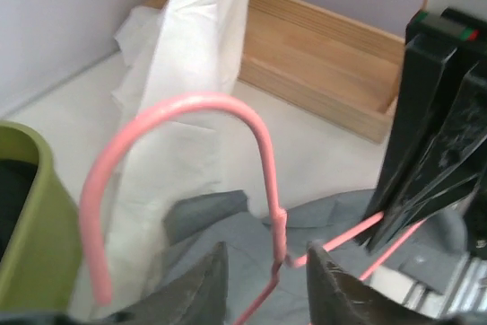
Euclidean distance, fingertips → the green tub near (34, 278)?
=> Approx. 30.0 centimeters
